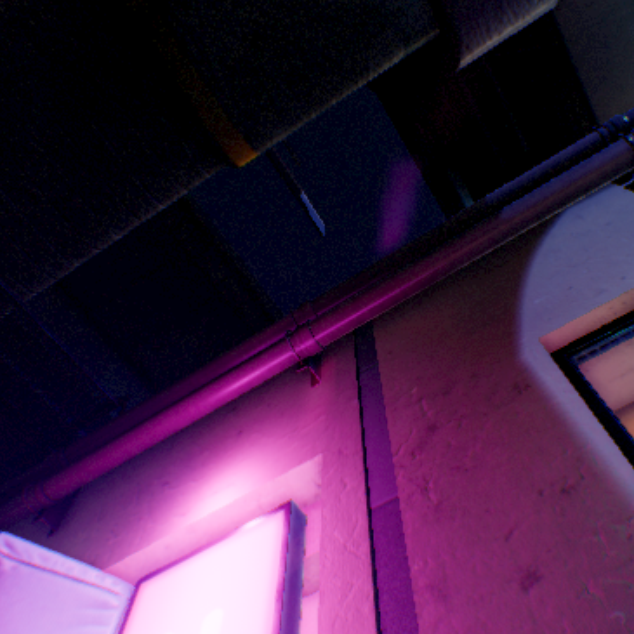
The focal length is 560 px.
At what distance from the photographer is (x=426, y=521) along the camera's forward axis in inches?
92.0

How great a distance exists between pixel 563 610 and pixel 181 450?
3.29 meters

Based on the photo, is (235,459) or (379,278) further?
(379,278)

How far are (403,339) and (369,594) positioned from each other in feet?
6.10

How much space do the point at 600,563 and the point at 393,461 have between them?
117 centimetres

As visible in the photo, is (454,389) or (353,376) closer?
(454,389)

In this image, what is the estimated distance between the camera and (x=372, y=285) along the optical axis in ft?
12.6

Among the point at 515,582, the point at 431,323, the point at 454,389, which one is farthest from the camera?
the point at 431,323

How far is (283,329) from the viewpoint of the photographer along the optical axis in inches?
170

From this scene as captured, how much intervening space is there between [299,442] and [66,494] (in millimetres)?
2242

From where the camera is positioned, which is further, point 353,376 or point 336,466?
point 353,376

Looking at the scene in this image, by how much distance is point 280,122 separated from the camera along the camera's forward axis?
23.5 feet

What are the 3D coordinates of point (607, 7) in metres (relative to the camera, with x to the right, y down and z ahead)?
(3.85, -4.07, 7.07)

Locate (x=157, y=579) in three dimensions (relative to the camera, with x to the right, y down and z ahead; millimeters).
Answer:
(-926, 1547, 3350)

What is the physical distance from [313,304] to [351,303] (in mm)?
515

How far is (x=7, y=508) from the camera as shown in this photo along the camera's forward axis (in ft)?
15.2

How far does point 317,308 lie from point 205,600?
2.10 m

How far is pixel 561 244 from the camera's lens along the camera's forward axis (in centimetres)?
354

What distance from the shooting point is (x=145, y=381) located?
2239cm

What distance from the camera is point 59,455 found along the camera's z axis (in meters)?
4.90

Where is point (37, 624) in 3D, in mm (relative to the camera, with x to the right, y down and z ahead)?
(-1597, 1777, 3330)

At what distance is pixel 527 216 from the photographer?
3480mm

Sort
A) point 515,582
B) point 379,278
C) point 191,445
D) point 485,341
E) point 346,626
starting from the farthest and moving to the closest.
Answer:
point 191,445, point 379,278, point 485,341, point 346,626, point 515,582
